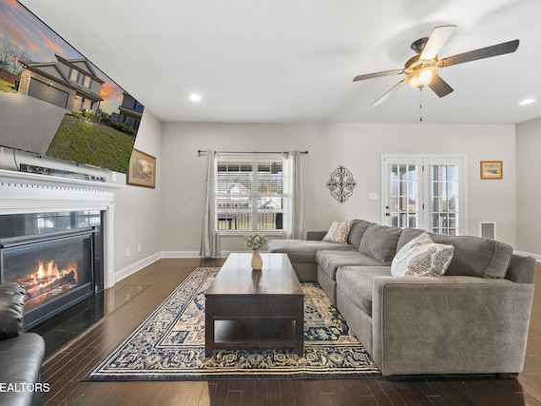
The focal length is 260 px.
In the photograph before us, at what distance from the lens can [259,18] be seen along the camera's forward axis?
2.19 metres

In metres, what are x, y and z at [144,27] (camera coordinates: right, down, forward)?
(-1.13, -1.58, 2.29)

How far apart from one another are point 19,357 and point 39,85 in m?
2.04

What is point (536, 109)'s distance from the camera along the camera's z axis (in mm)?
4456

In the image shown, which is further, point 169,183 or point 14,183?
point 169,183

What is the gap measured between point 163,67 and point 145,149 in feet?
6.10

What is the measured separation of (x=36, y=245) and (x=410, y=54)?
4179mm

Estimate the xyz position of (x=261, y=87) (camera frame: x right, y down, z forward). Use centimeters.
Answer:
(-12, -158, 350)

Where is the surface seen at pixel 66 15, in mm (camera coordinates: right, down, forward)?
(-1734, -1588, 2160)

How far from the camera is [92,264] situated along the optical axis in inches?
124

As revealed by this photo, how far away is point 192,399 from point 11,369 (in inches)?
35.3

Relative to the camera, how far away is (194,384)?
5.22 ft

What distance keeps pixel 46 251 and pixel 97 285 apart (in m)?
0.87

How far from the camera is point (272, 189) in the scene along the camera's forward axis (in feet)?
17.2

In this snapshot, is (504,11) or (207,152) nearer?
(504,11)

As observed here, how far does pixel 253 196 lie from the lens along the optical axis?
17.2 feet

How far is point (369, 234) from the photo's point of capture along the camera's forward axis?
131 inches

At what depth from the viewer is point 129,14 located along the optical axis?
7.02 ft

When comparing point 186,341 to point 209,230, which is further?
point 209,230

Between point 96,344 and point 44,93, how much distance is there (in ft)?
6.76

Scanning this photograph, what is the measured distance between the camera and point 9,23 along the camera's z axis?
1736mm
